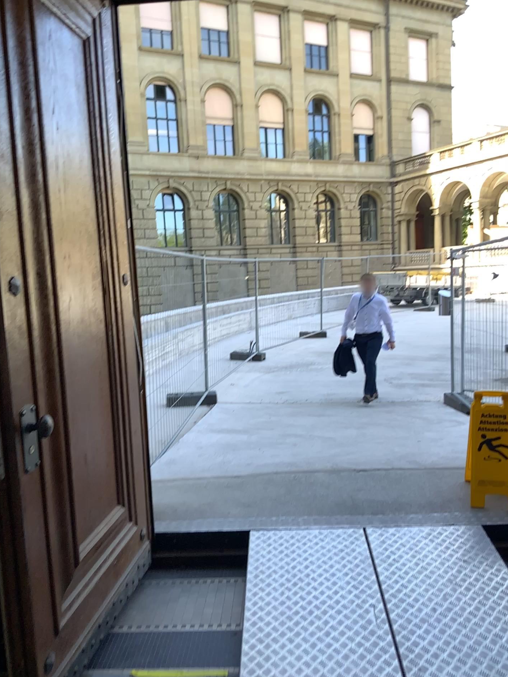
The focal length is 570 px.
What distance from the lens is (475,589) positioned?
8.18 ft

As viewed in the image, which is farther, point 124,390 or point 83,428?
point 124,390

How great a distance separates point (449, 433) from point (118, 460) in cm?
305

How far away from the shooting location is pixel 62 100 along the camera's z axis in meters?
2.15

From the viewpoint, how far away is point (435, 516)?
3104mm

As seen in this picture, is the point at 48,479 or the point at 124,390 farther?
the point at 124,390

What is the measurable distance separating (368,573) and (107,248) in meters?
1.90

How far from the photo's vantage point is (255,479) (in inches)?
153

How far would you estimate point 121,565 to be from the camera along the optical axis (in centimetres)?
261

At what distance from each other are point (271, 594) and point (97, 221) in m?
1.80

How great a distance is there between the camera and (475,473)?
10.3 ft

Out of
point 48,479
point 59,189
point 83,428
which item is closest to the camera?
point 48,479

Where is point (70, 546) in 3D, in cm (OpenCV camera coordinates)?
(-68, 76, 211)

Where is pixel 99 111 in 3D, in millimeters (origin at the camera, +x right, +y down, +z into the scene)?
(-663, -978, 2441)

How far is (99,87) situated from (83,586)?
6.75 ft

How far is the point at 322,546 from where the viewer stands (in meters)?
2.88

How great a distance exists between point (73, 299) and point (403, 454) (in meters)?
2.90

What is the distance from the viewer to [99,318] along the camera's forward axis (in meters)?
2.47

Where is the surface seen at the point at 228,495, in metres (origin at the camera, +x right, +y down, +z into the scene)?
(-0.16, 0.98, 3.60)

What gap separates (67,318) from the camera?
2.14 metres

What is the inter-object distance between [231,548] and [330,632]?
88 centimetres

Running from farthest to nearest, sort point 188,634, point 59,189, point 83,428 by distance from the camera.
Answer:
point 188,634 → point 83,428 → point 59,189

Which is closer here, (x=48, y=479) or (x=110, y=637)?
(x=48, y=479)
